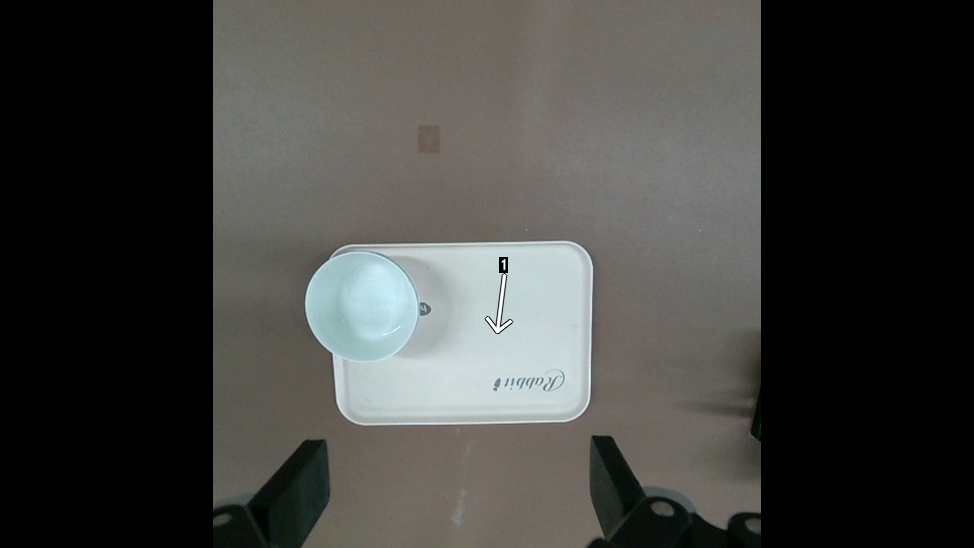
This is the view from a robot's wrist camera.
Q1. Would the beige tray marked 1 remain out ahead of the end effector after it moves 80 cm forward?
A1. Nope

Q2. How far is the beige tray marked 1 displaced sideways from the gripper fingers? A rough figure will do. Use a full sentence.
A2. The lateral shift required before the jaws line up with the beige tray marked 1 is 2 cm to the right.

